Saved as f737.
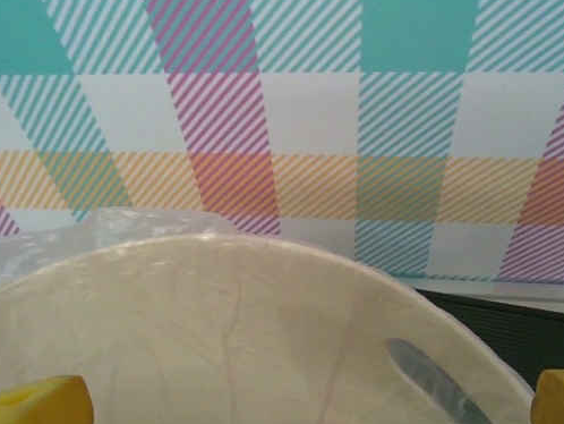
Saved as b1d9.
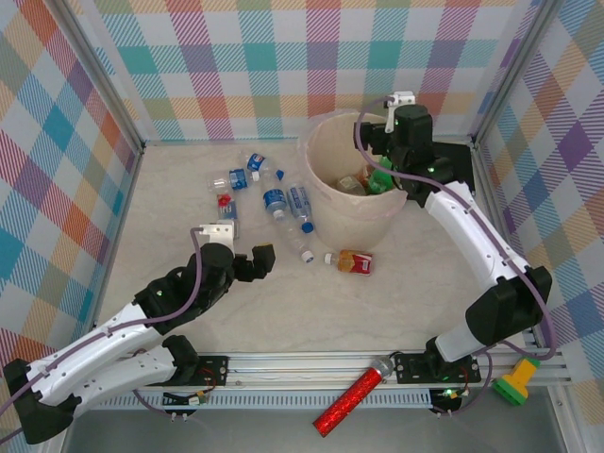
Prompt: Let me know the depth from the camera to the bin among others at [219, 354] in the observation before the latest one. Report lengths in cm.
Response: 25.1 cm

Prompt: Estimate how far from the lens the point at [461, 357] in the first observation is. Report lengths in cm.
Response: 15.4 cm

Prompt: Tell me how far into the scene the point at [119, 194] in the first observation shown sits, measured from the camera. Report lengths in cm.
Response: 52.8 cm

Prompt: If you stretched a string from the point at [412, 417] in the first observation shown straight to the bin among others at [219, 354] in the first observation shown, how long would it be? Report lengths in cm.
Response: 11.0 cm

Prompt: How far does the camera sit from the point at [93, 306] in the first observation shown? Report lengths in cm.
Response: 20.9 cm

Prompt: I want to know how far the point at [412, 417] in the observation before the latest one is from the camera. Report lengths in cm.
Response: 20.3 cm

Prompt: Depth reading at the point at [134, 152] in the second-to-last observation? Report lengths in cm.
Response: 48.1 cm

